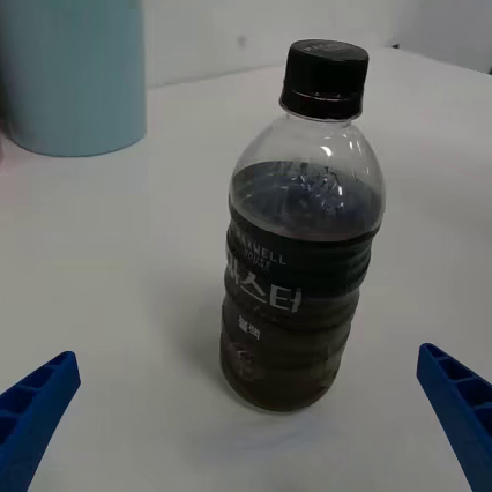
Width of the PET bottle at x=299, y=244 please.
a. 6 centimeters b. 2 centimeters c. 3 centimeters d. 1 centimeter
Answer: a.
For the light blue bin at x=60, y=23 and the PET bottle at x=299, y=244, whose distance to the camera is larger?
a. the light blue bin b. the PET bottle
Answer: a.
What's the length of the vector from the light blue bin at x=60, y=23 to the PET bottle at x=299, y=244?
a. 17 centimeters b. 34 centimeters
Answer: b.
